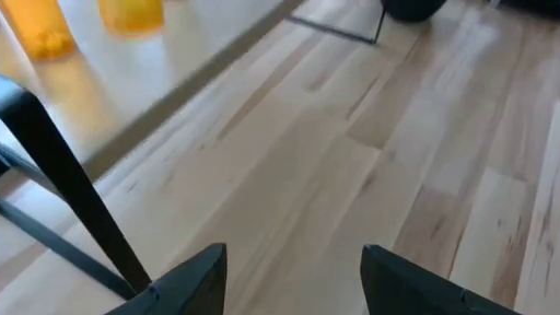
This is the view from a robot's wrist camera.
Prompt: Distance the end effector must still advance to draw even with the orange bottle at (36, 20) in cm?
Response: 8.0cm

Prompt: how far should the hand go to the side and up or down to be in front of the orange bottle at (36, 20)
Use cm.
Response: 11.5cm to the left, 7.8cm up

